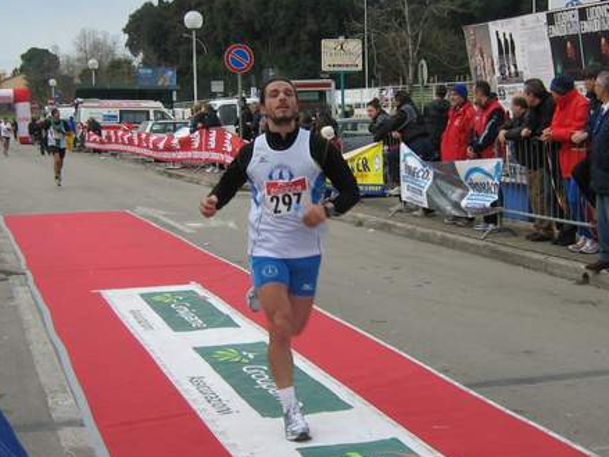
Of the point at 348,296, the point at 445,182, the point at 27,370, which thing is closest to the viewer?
the point at 27,370

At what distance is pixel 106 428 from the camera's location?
5815 mm

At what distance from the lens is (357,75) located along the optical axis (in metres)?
73.5

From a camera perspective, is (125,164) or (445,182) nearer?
(445,182)

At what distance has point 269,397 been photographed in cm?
644

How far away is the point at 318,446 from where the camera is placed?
547 centimetres

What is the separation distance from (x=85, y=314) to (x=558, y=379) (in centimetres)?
450

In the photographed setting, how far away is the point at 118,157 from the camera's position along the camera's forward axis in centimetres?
4111

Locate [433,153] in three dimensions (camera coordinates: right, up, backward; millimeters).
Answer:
(2107, 1223, -15660)

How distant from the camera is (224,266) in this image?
467 inches

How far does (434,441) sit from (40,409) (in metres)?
2.54

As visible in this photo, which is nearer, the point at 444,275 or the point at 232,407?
the point at 232,407

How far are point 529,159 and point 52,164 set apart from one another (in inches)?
1049

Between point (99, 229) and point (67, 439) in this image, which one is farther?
point (99, 229)

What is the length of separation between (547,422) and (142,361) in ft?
10.3

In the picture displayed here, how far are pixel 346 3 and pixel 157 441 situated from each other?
236 ft

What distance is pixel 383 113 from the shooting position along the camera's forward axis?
18086 millimetres

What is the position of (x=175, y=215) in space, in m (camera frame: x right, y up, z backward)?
(-2.35, 0.23, -17.56)

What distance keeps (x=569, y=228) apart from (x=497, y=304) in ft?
9.90

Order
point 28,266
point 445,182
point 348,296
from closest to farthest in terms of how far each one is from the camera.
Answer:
point 348,296
point 28,266
point 445,182

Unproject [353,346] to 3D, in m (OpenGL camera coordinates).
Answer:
(0.40, -0.96, -7.82)

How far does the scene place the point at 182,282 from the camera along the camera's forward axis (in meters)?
10.7

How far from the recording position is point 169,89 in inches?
2957
